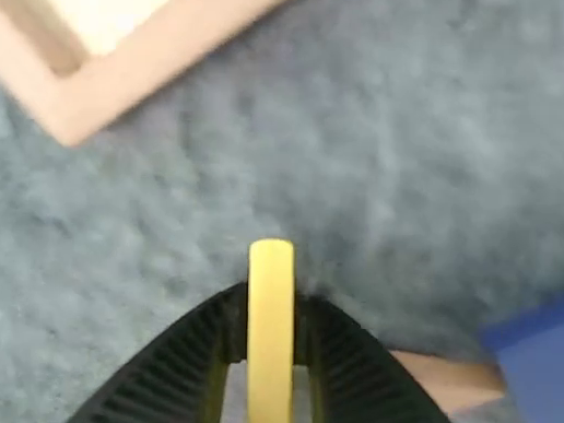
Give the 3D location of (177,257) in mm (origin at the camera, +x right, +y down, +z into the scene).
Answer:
(-24, 11, 115)

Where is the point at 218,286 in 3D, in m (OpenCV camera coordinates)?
(-0.015, 0.018, 0.117)

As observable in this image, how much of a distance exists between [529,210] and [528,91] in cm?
2.4

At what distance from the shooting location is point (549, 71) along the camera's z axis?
0.274 feet

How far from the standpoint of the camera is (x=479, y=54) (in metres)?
0.084

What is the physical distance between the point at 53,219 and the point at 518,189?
0.101m

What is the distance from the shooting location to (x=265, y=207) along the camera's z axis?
4.13 inches

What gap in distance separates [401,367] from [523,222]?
0.126 ft

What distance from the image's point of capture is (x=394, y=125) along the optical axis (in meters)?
0.092

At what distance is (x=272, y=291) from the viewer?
0.108 meters

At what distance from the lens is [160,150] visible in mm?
102

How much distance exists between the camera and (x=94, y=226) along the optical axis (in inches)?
4.50

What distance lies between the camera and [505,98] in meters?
0.087

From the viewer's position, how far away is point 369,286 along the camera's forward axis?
0.112 meters

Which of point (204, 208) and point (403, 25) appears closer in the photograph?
point (403, 25)

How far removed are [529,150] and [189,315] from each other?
0.258ft

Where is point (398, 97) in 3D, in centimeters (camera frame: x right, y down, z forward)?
(2.1, -2.1, 9.0)

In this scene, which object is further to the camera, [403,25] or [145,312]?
[145,312]

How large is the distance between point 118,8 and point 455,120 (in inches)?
2.55
